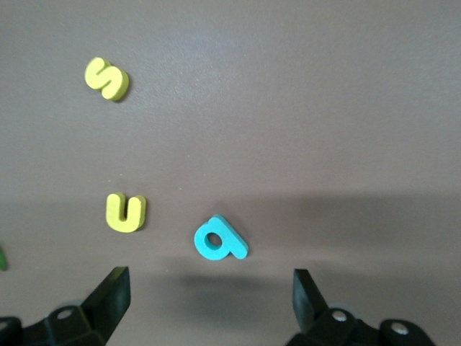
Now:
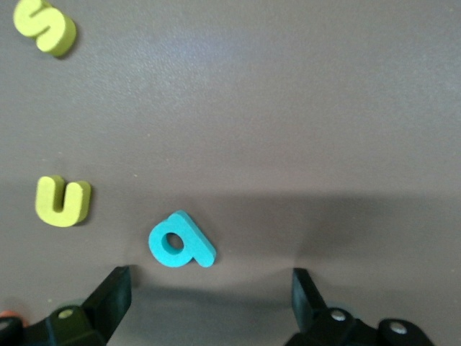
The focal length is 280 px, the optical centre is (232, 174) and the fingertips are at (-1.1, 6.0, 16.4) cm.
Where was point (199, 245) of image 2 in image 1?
[234, 241]
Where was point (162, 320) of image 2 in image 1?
[206, 303]
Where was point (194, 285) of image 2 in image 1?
[232, 273]
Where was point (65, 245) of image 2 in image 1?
[128, 247]
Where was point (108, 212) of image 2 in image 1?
[160, 219]
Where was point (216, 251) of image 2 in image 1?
[248, 246]
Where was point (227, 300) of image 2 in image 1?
[259, 286]
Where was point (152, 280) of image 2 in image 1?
[198, 271]
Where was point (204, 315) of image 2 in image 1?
[241, 298]
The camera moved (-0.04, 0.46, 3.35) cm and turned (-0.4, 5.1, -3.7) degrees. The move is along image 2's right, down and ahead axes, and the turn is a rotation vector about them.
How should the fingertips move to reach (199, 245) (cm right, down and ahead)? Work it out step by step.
Match in image 1: (234, 241)
Lens distortion: small
Without the rotation = (234, 241) rotated by (0.4, -5.1, 3.7) degrees = (205, 238)
Disparity in y = 238 - 245 = -7 px, too small to triangulate
Depth by eye ≈ 13.5 cm
Right of the camera = (x - centre x) × depth / focal length = (199 - 232) × 13.5 / 280 = -1.6 cm
Down from the camera = (y - centre y) × depth / focal length = (245 - 174) × 13.5 / 280 = 3.4 cm
From the fingertips = (right, down, depth) - fingertips = (-1.6, 3.4, 13.5) - (-1.1, 6.0, 16.4) = (-0.5, -2.6, -2.9) cm
Would the fingertips close on that exact spot? no
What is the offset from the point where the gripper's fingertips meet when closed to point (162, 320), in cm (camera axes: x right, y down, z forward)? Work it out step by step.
Match in image 1: (206, 303)
Lens distortion: small
Without the rotation = (206, 303) rotated by (0.4, -5.1, 3.7) degrees = (172, 300)
Disparity in y = 300 - 320 = -20 px
Pixels from centre = 300 - 174 = 126 px
Depth = (focal length × move down - pixels from centre × move ahead) / disparity = (280 × 0.46 - 126 × 3.35) / (-20) = (128.8 - 422.1) / (-20) = -293.3 / (-20) = 14.7 cm
Right of the camera = (x - centre x) × depth / focal length = (162 - 232) × 14.7 / 280 = -3.7 cm
Down from the camera = (y - centre y) × depth / focal length = (320 - 174) × 14.7 / 280 = 7.7 cm
From the fingertips = (right, down, depth) - fingertips = (-3.7, 7.7, 14.7) - (-1.1, 6.0, 16.4) = (-2.6, 1.7, -1.7) cm
Would the fingertips close on that exact spot? maybe
